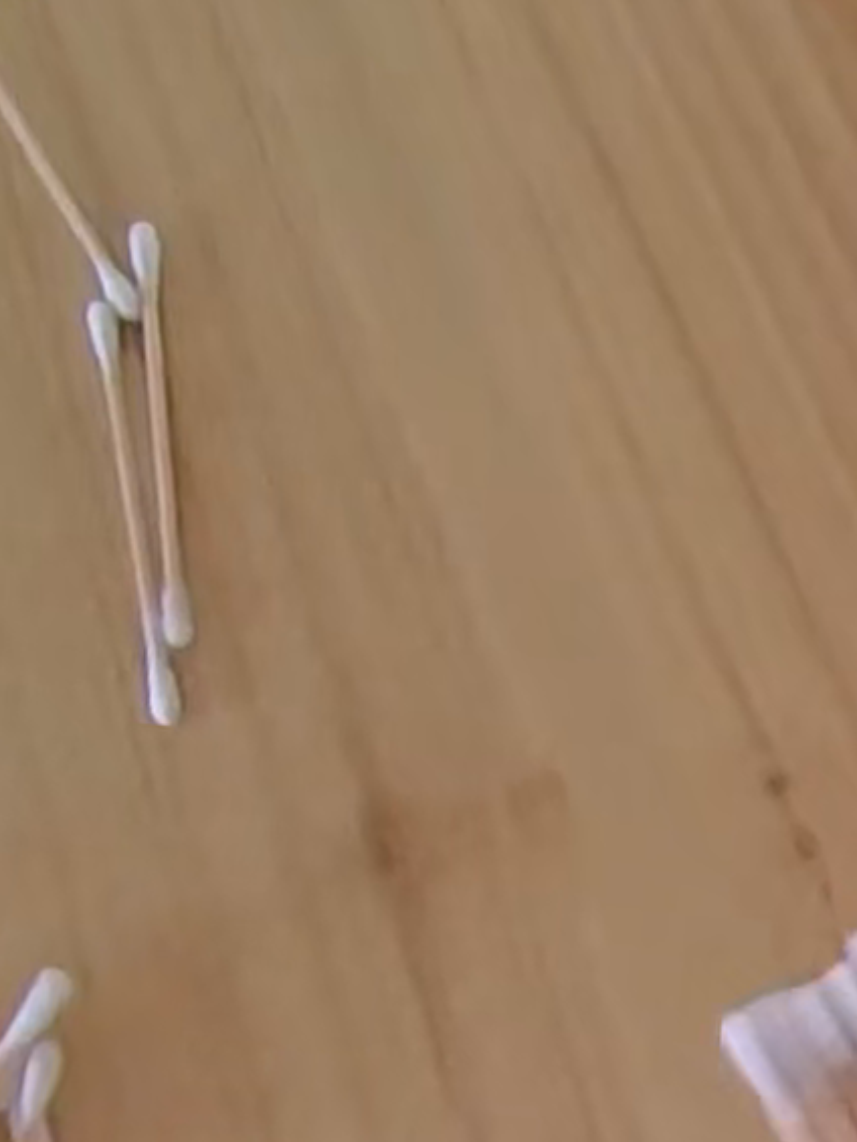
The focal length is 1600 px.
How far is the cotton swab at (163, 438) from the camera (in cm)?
25.4
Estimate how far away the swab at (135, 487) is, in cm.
25.1
